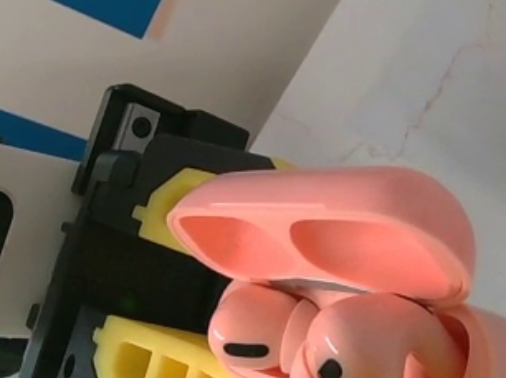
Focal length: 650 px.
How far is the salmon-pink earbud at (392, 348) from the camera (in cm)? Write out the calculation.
True size ≈ 2.4 cm
Endpoints: (305, 348), (462, 348)
Size in pixels = 462 - 305 = 157 px
Distance from the camera = focal length · true size / size in pixels = 650 · 2.4 / 157 = 9.9 cm
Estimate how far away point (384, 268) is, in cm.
9.6
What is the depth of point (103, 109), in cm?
18.8
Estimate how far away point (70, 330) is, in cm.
16.8
